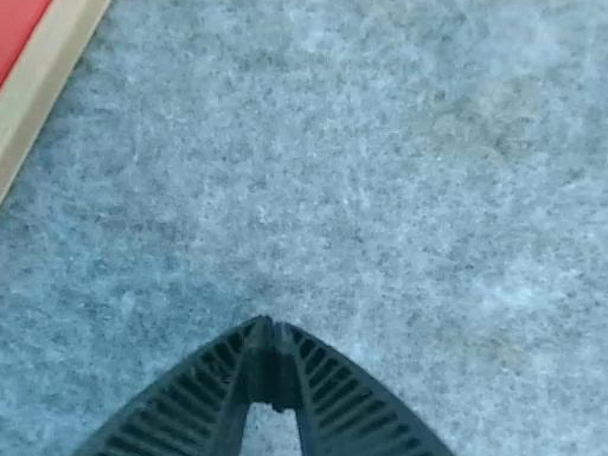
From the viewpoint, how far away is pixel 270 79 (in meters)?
0.15

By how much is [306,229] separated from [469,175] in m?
0.05

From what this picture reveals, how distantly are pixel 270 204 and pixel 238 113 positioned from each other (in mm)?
28

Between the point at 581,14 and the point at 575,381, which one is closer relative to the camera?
the point at 575,381

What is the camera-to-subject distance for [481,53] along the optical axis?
6.07 inches

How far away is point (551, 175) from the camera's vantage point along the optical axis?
0.15 metres

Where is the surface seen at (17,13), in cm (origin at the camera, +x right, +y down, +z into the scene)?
(-7.9, -5.9, 14.8)

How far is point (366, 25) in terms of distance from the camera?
0.513 feet

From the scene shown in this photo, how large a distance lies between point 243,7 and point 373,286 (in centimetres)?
9.0

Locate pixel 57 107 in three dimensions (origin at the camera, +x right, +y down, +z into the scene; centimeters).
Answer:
(-7.0, -3.4, 15.3)

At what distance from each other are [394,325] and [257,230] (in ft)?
0.14

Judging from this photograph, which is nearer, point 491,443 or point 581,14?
point 491,443

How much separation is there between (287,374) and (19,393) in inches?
2.93

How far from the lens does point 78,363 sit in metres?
0.14

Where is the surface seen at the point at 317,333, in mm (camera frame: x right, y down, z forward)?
(3, 27, 139)

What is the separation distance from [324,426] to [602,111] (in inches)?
4.69

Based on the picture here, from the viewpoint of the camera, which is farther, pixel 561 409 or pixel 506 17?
pixel 506 17

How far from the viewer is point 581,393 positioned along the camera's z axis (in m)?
0.14

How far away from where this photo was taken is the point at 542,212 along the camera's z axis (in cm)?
14.5

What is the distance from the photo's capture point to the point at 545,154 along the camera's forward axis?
5.82 inches

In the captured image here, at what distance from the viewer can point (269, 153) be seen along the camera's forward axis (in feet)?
0.49
